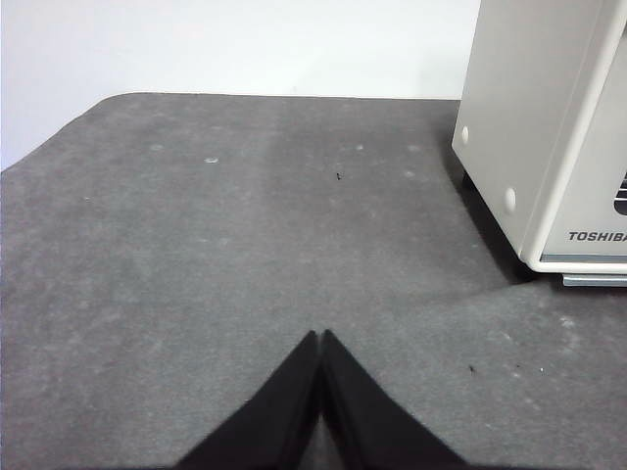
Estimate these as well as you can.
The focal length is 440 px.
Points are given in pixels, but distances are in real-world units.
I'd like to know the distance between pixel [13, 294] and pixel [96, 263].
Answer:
It comes to 5.6 centimetres.
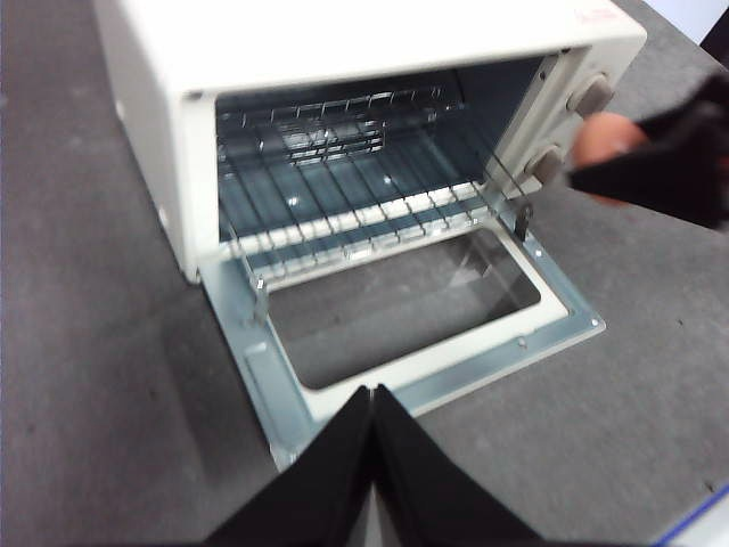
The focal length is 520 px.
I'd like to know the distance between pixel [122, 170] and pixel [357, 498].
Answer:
It comes to 45.3 centimetres.
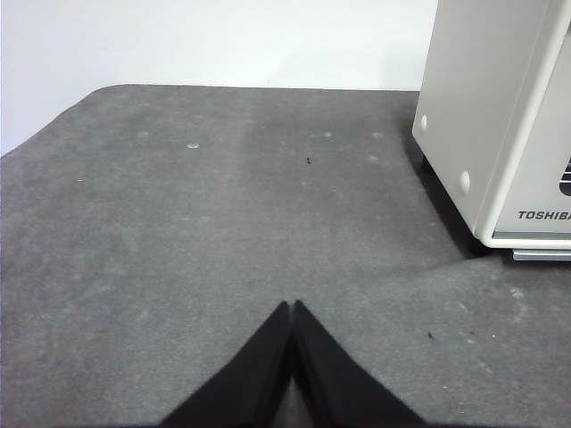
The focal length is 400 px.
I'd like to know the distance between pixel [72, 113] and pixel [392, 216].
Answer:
It comes to 47.9 centimetres.
